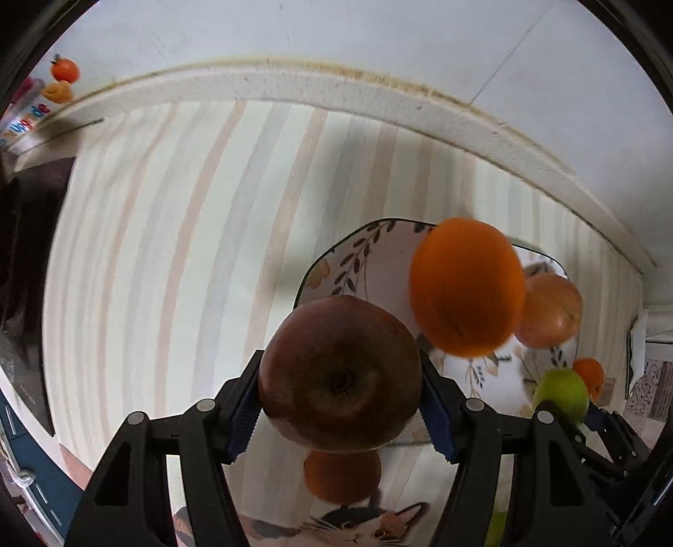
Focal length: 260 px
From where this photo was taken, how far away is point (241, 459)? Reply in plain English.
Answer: From the viewpoint of this photo, point (241, 459) is 0.173 meters away.
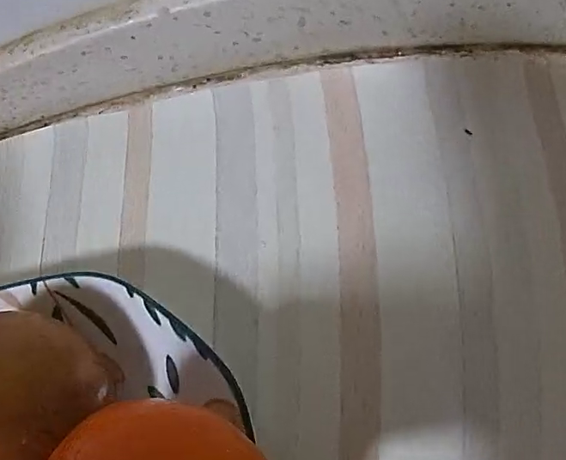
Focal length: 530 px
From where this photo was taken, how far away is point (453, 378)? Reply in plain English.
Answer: From the viewpoint of this photo, point (453, 378) is 0.161 meters away.
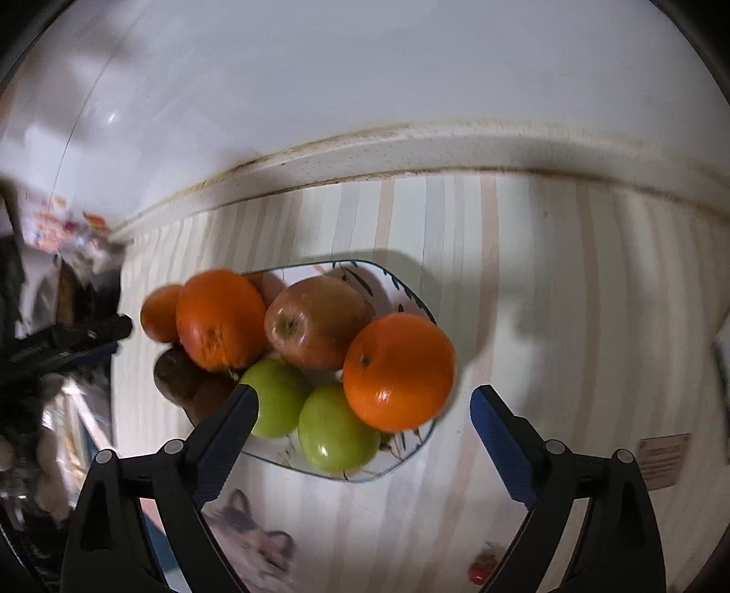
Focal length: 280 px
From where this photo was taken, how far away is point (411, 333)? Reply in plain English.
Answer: From the viewpoint of this photo, point (411, 333) is 0.130 meters away.
